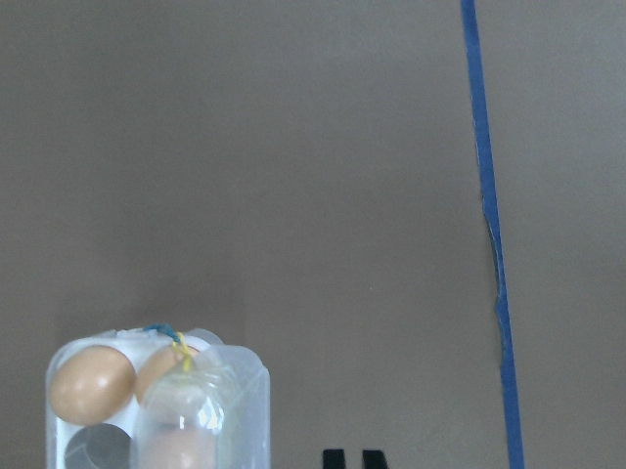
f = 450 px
So how far away from us is the spot at pixel (100, 89) in this picture? Report lengths in centimetres. Digits only. Answer: 30.6
So how far away from us is the spot at pixel (320, 201) in this picture? Report lengths in centimetres. Digits only. Answer: 30.9
So how far away from us is the spot at pixel (110, 19) in this picture? Report lengths in centimetres. Digits only. Answer: 30.7
So how far away from us is the spot at pixel (221, 268) in this picture? Report lengths in centimetres. Digits only. Answer: 30.7
So how far away from us is the spot at pixel (325, 41) in this picture? Report lengths in centimetres. Digits only. Answer: 31.0
So how far away from us is the spot at pixel (55, 94) in this picture? Report lengths in centimetres. Digits only. Answer: 30.6
Tell me the distance between the camera and the spot at pixel (273, 292). Report lengths in centimetres. Digits only. Answer: 30.7
